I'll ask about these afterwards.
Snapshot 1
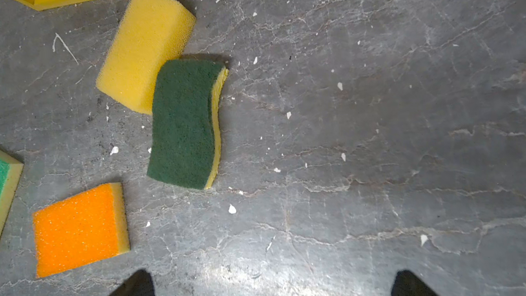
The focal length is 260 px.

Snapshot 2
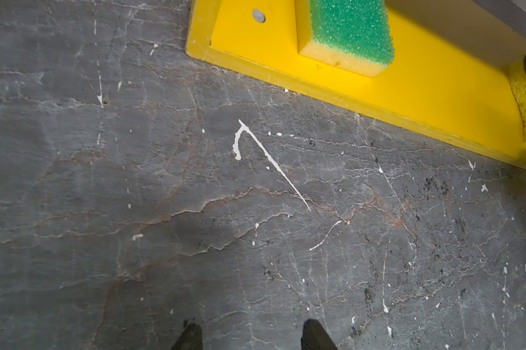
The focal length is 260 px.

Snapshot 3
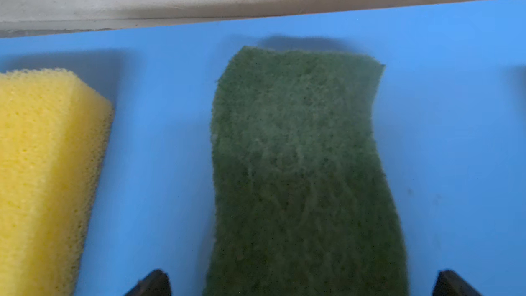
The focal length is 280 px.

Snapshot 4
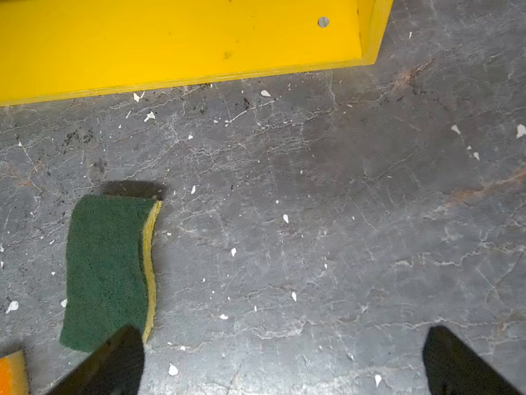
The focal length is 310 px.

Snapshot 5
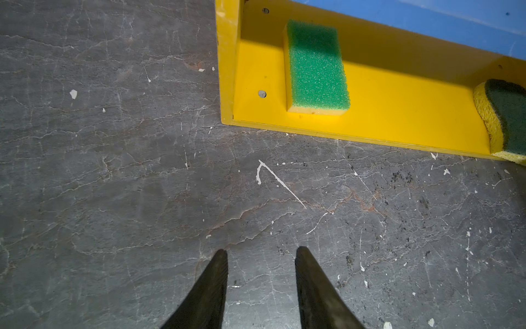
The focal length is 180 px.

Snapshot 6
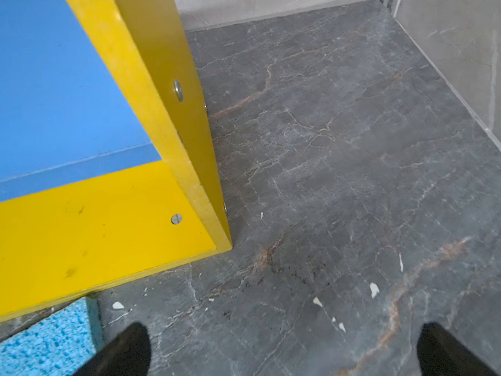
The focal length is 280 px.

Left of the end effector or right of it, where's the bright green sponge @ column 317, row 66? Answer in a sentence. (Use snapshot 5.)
The bright green sponge @ column 317, row 66 lies to the gripper's right.
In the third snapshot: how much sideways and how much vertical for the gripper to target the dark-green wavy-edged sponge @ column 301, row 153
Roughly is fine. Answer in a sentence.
Before approaching the dark-green wavy-edged sponge @ column 301, row 153, the arm must first move 1 millimeter to the right and 29 millimeters up.
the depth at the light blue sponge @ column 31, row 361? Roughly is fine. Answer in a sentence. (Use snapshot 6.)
The distance from the camera to the light blue sponge @ column 31, row 361 is 198 millimeters.
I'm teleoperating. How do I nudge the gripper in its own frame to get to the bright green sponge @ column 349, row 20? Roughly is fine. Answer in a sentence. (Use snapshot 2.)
In gripper coordinates, the offset from the fingertips to the bright green sponge @ column 349, row 20 is 68 millimeters to the right, 108 millimeters up and 144 millimeters forward.
